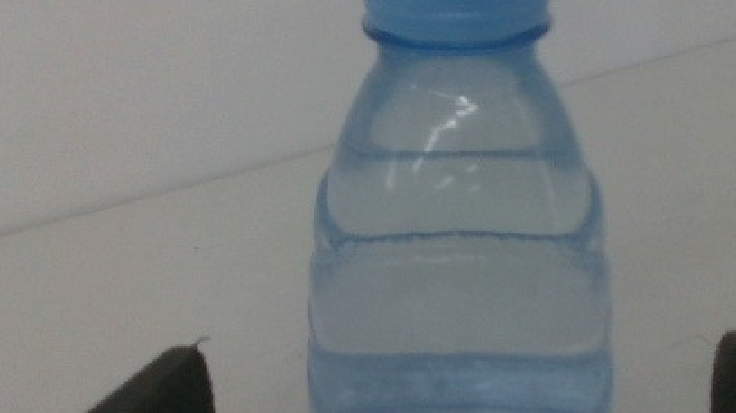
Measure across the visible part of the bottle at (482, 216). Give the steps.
Real size ≈ 13.0 cm
Endpoints: (316, 216), (599, 216)
Size in the image = 599 − 316 = 283 px
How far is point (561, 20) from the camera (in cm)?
49.9
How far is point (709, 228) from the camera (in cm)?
36.5
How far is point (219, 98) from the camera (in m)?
0.405
